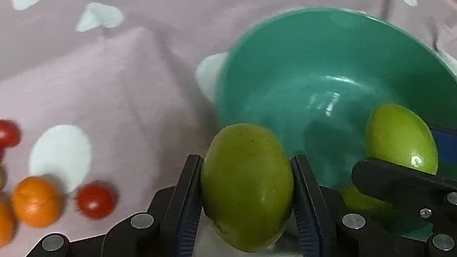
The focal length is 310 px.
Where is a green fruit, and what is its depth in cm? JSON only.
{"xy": [246, 174], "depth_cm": 9.4}
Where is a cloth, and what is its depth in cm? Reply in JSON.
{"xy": [83, 5], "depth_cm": 36.7}
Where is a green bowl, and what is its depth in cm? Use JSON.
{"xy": [306, 75], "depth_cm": 29.6}
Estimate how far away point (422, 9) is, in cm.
46.8
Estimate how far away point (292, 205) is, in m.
0.10
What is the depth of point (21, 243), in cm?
17.8
